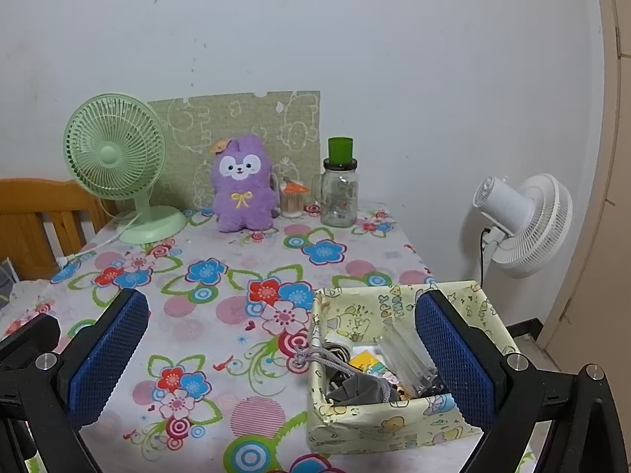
Measure the width of the purple plush toy at column 241, row 171 from the image. (Unit: cm) Tell me briefly.
12.7 centimetres, roughly.

Which one is closer up, the yellow cartoon-print fabric bin at column 357, row 315 or the purple plush toy at column 241, row 171? Tell me briefly.
Should be the yellow cartoon-print fabric bin.

Okay, the green desk fan at column 115, row 147 versus the green lid at column 340, row 147: which one's closer to the camera? Tell me briefly.
It looks like the green desk fan is nearer.

